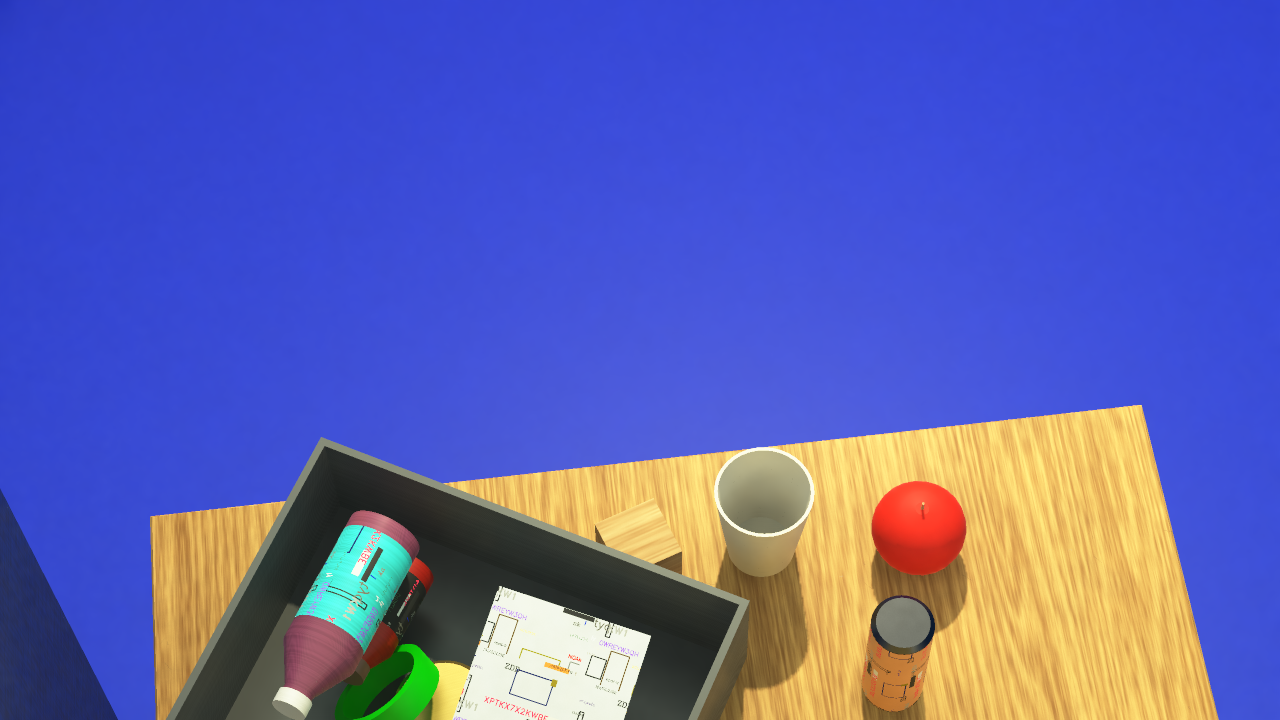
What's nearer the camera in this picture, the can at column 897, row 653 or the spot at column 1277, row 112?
can at column 897, row 653
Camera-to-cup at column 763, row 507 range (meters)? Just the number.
2.3
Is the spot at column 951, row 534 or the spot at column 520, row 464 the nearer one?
spot at column 951, row 534
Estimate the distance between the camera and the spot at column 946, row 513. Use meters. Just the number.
2.2
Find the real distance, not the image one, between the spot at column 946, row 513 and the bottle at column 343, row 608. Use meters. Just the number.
0.5
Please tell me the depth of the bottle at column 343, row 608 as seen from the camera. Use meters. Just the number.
2.1
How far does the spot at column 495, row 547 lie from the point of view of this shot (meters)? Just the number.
2.3
